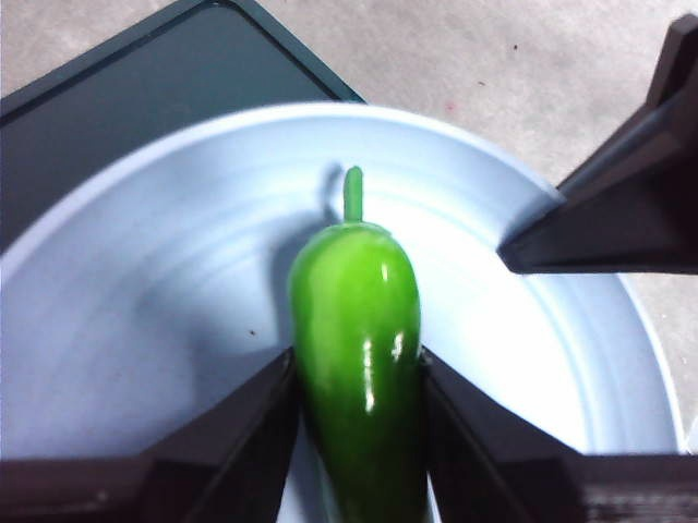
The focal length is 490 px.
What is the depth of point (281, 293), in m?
0.15
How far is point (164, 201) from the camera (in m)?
0.13
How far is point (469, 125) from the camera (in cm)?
35.5
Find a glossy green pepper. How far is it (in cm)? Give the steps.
Pixel: (352, 286)
Edges: (296, 354), (419, 342)
Apparent size = √((419 − 296)² + (354 − 342)²) = 124 px
Actual size ≈ 2.9 cm
Depth = focal length × actual size / apparent size = 490 × 2.9 / 124 = 11.5 cm
